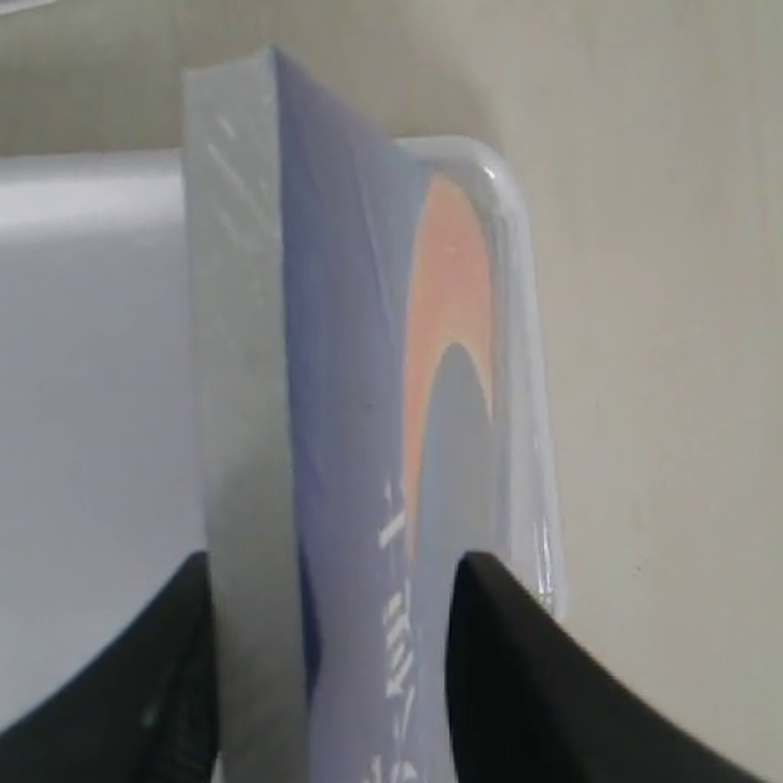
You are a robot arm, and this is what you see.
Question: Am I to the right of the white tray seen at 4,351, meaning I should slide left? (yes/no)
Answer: Yes

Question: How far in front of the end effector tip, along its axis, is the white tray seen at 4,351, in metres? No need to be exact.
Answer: 0.10 metres

